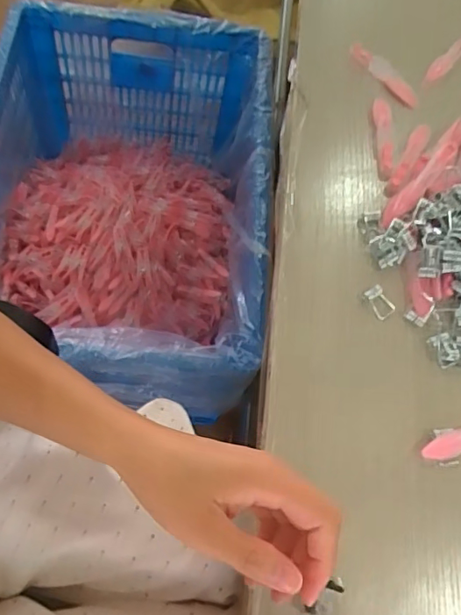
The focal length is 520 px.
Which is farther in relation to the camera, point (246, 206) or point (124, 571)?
point (246, 206)

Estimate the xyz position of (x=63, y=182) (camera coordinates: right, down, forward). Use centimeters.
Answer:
(-34.0, -25.3, 103.6)

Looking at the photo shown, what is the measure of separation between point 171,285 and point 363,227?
0.531 metres

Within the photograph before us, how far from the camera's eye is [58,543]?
14.23 inches

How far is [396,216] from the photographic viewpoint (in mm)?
414

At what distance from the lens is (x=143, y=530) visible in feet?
1.125

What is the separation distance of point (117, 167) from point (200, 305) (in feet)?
1.232

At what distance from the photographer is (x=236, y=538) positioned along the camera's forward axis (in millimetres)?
248

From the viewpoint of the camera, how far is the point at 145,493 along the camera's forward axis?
25.9 cm

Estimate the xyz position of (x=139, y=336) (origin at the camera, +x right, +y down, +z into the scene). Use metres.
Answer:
(-0.128, 0.041, 0.718)

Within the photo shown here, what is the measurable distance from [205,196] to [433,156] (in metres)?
0.687

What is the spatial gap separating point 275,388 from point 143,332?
0.403m

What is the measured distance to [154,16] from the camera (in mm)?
957

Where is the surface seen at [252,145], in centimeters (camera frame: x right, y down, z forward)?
(3.6, -28.0, 91.5)

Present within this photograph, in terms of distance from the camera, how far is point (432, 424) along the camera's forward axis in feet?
1.147

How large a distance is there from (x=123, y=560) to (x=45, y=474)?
8.4 centimetres

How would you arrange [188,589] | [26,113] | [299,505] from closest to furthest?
1. [299,505]
2. [188,589]
3. [26,113]

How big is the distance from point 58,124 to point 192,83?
330 mm

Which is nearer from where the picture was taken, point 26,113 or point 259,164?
point 259,164

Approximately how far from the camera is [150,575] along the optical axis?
0.346m

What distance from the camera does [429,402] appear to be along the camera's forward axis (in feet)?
1.169

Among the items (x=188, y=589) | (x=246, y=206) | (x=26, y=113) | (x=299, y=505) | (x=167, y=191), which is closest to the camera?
(x=299, y=505)

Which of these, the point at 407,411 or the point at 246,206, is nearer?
the point at 407,411
